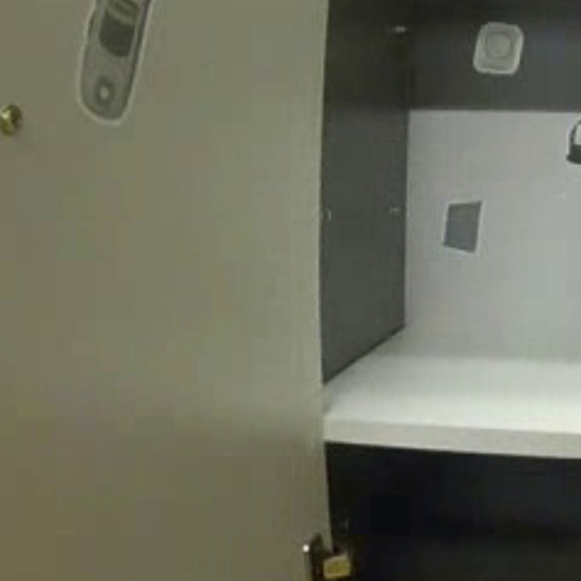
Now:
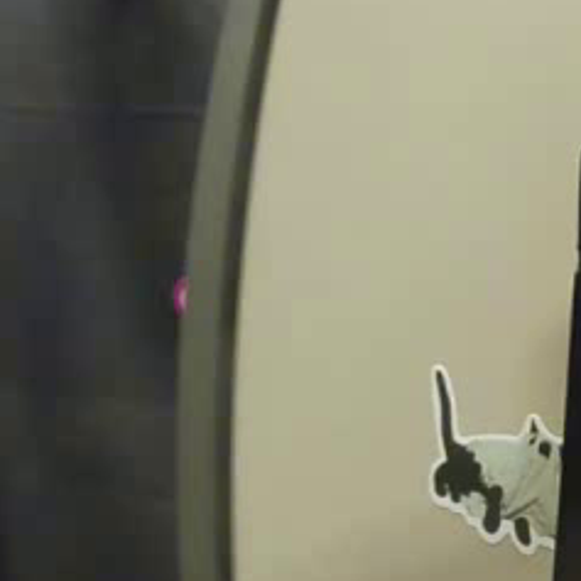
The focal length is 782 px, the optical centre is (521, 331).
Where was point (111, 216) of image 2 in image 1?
hidden
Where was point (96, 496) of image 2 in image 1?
hidden
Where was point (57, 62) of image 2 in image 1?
out of view
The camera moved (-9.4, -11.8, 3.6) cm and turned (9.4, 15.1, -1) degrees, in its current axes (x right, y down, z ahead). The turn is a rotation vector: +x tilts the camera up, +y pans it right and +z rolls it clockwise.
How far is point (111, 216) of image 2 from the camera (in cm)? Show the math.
Same point in image 1: hidden, so can't triangulate
Estimated depth: about 59.3 cm
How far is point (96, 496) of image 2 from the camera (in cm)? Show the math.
Same point in image 1: hidden, so can't triangulate
Estimated depth: about 59.8 cm
